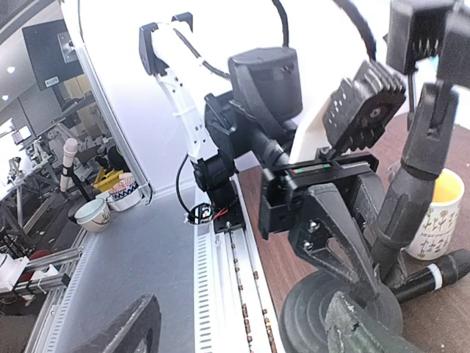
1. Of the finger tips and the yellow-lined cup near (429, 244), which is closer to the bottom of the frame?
the finger tips
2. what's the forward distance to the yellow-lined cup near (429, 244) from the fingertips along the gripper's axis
14.8 cm
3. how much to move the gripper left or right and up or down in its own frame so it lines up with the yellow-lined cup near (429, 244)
26.9 cm right, 11.3 cm down
